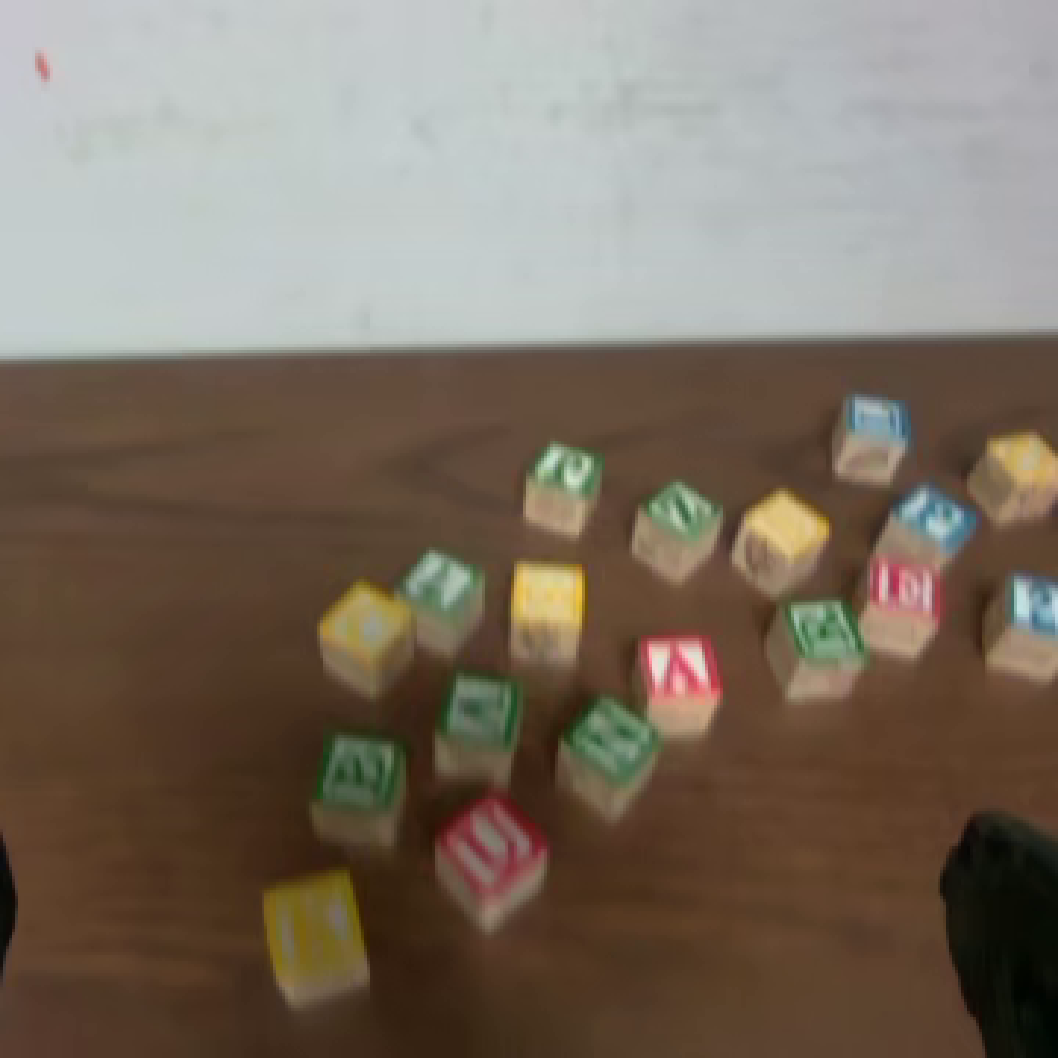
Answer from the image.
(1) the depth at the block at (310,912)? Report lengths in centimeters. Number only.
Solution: 32.2
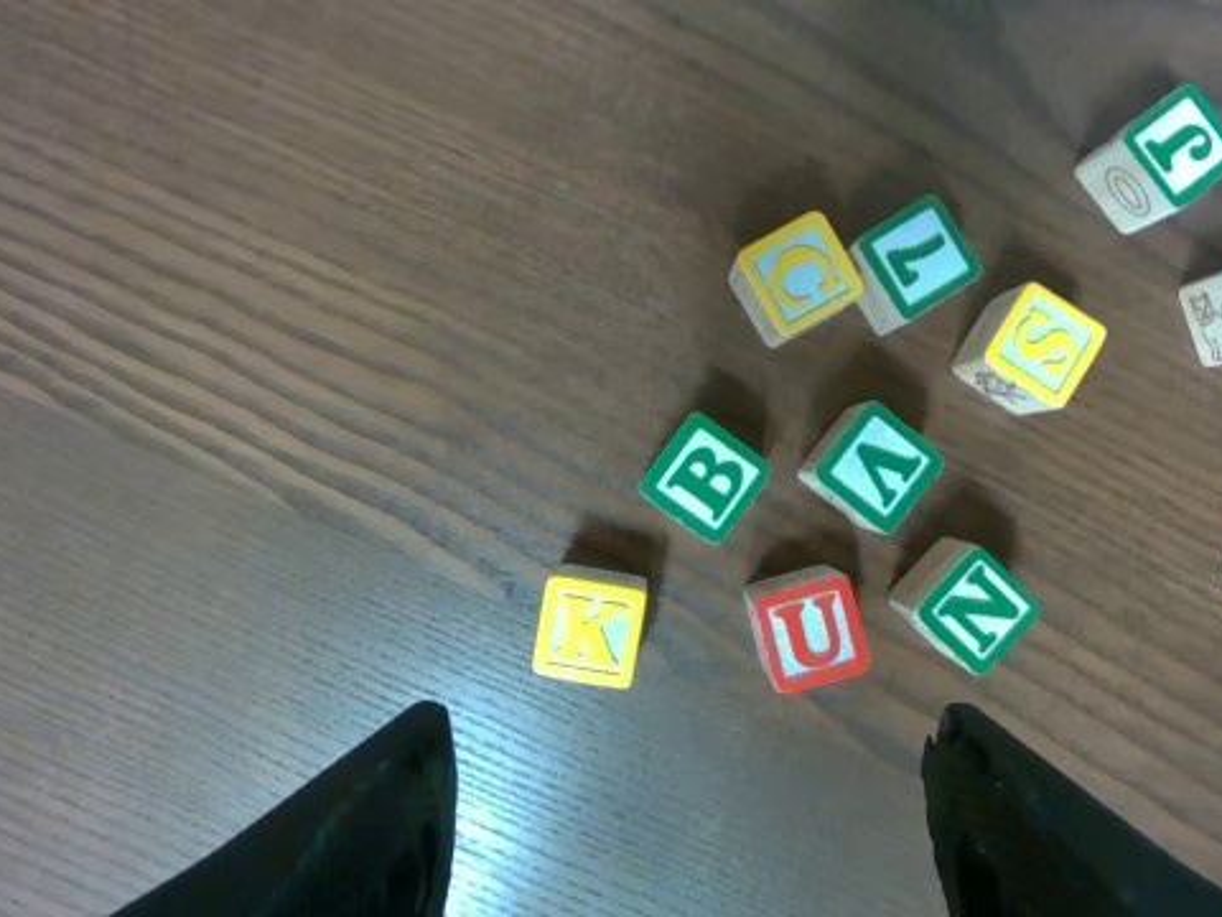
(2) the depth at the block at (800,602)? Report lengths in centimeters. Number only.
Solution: 24.9
